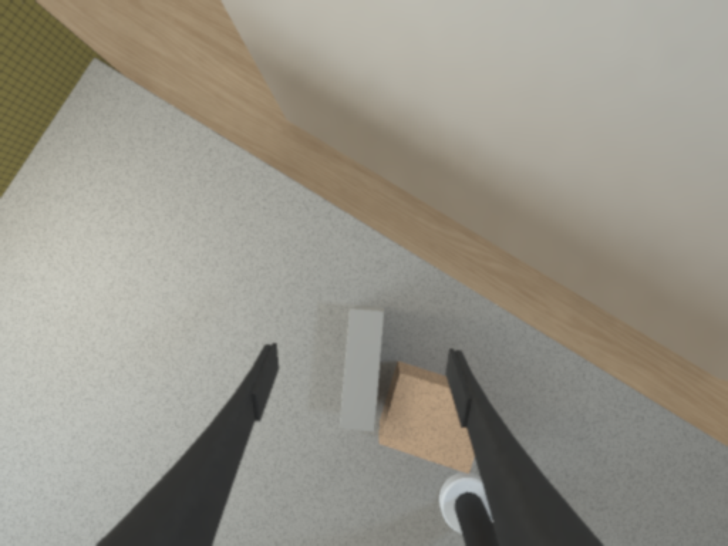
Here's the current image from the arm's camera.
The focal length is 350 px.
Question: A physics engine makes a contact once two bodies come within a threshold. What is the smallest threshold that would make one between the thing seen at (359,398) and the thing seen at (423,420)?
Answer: 1.4 centimeters

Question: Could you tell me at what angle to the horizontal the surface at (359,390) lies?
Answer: 0°

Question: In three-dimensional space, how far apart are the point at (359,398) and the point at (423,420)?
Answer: 10.2 centimeters

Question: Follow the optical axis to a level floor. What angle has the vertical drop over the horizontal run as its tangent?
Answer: 85°

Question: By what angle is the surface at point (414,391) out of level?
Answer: 0°

